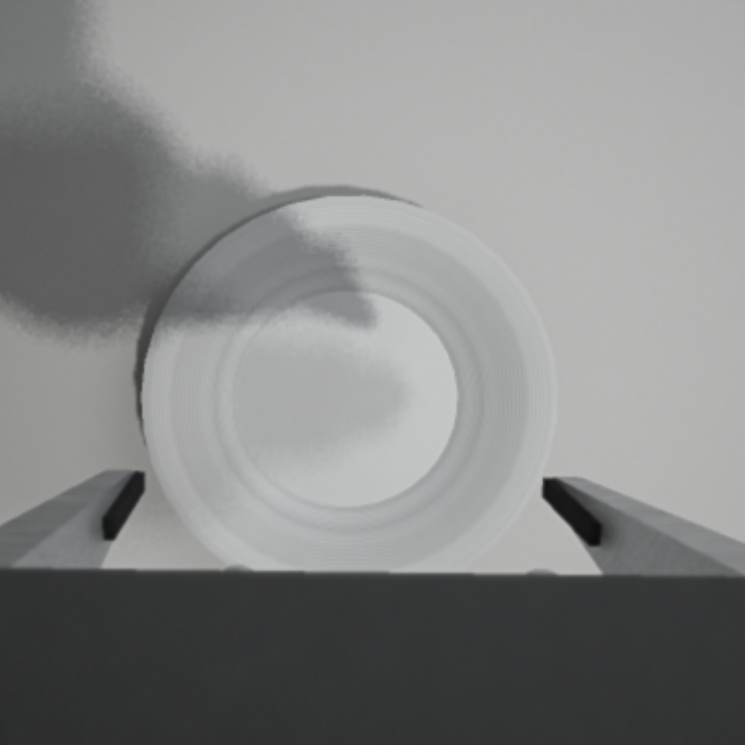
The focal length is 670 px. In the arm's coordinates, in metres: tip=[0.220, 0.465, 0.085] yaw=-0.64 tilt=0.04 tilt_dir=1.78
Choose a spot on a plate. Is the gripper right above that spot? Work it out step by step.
Plate: at (349, 391)
Spot straight below the gripper: (334, 393)
Error right in the image ≈ 0.006 m
Error up in the image ≈ 0.001 m
Image right, in the arm's axes = (cos(yaw), sin(yaw)) = (cos(-0.64), sin(-0.64)) = (0.802, -0.597)
Image up, in the arm's axes = (-sin(yaw), cos(yaw)) = (0.597, 0.802)
Move = error right × image right + error up × image up = 0.006 × (0.802, -0.597) + 0.001 × (0.597, 0.802) = (0.005, -0.003) m
New position = tip + move = (0.220, 0.465) + (0.005, -0.003) = (0.225, 0.462) m
Length of the move = √(0.005² + (-0.003)²) = 0.006 m
Lined up (within 0.02 m)? 0.006 < 0.02, so yes
